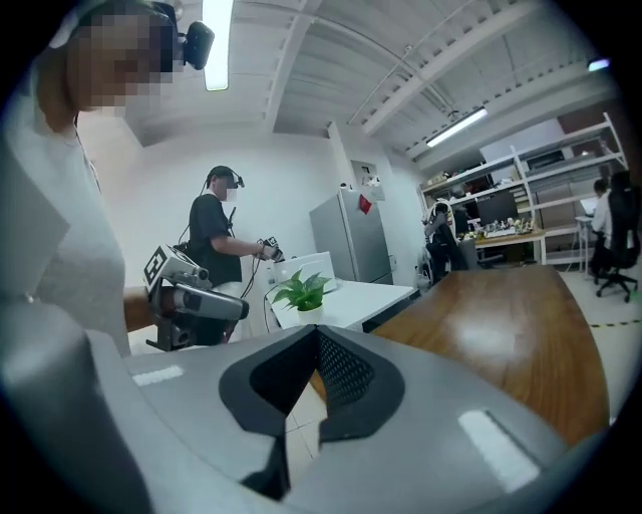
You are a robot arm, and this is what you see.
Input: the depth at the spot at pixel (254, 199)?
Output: 152.6 centimetres
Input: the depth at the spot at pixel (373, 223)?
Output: 138.4 centimetres
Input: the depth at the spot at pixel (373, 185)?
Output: 196.4 centimetres
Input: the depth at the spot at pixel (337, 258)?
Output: 140.2 centimetres
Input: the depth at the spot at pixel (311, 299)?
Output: 51.1 centimetres
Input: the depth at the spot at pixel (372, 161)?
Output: 201.9 centimetres
